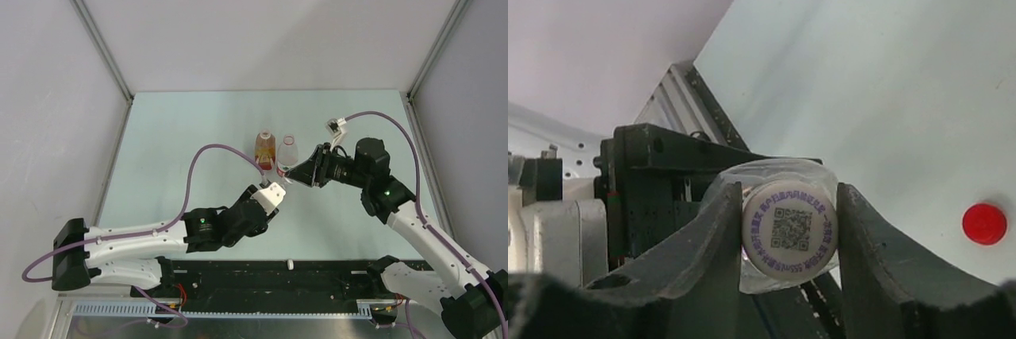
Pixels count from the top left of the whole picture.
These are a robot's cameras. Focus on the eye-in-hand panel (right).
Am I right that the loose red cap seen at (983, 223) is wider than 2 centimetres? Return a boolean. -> true
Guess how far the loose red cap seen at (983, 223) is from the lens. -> 35.9 centimetres
